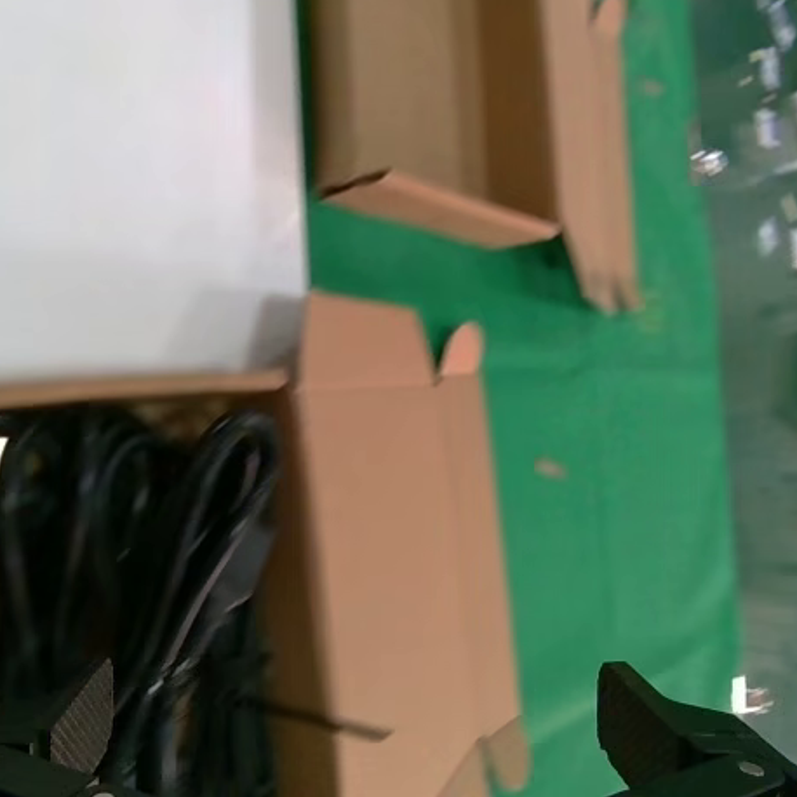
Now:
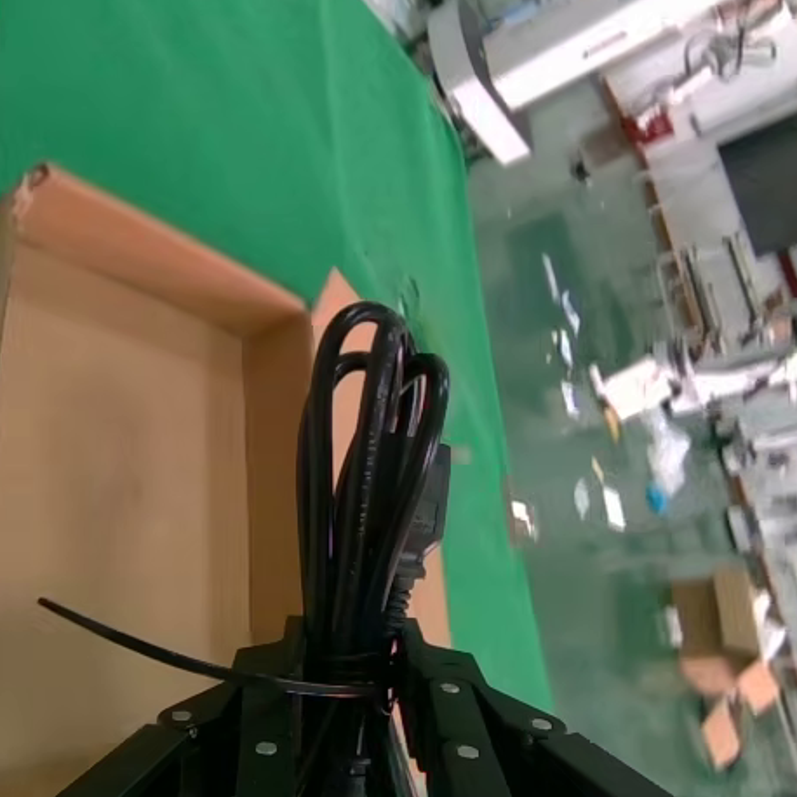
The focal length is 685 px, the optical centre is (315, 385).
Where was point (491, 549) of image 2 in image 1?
[673, 175]
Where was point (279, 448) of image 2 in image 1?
[508, 30]
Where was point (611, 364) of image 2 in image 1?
out of view
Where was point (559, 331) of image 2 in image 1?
[765, 48]
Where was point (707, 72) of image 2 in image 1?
out of view
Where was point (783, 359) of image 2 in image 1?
out of view
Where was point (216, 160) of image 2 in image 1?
out of view
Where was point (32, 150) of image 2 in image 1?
out of view
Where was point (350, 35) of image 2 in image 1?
out of view
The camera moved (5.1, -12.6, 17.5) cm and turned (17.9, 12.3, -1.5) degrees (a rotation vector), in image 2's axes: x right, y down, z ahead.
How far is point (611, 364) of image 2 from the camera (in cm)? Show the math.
In image 1: out of view, so can't triangulate
Estimated depth: about 417.7 cm
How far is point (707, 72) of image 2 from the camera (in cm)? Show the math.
In image 1: out of view, so can't triangulate
Estimated depth: about 263.4 cm
